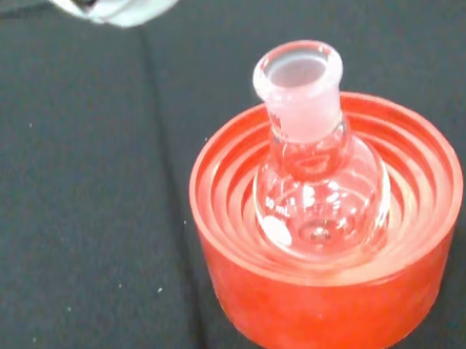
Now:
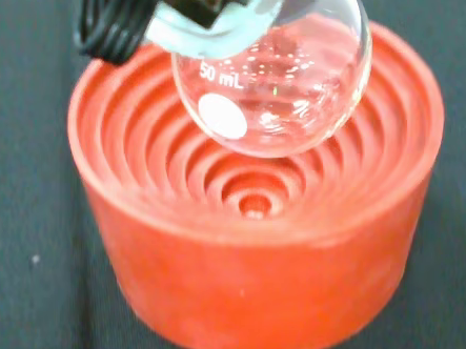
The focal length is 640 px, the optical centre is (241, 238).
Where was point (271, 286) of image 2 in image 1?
[342, 309]
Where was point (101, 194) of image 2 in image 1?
[220, 249]
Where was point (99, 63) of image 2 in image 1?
[206, 149]
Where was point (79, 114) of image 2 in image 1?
[196, 190]
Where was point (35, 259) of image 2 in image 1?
[159, 290]
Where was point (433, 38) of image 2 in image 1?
[457, 92]
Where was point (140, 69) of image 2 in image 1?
[234, 150]
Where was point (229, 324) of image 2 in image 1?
[311, 335]
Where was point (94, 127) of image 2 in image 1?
[206, 201]
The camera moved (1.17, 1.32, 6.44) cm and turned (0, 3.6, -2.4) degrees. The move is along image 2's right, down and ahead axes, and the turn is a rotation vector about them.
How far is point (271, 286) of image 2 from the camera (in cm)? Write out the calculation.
Same point in image 1: (342, 309)
Lens distortion: small
Corrected for the turn = (342, 309) rotated by (0, -3.6, 2.4) degrees = (298, 312)
Parallax in x = 298 − 271 = 27 px
Pixels from centre = 298 − 241 = 57 px
Depth = (focal length × move right − pixels from centre × move ahead) ÷ parallax = (640 × 1.17 − 57 × 6.44) ÷ 27 = (748.8 − 367.08) ÷ 27 = 381.72 ÷ 27 = 14.1 cm
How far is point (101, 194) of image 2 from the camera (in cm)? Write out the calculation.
Same point in image 1: (220, 249)
Lens distortion: small
Corrected for the turn = (220, 249) rotated by (0, -3.6, 2.4) degrees = (179, 247)
Parallax in x = 179 − 101 = 78 px
Pixels from centre = 179 − 241 = -62 px
Depth = (focal length × move right − pixels from centre × move ahead) ÷ parallax = (640 × 1.17 − (-62) × 6.44) ÷ 78 = (748.8 − (-399.28)) ÷ 78 = 1148.08 ÷ 78 = 14.7 cm
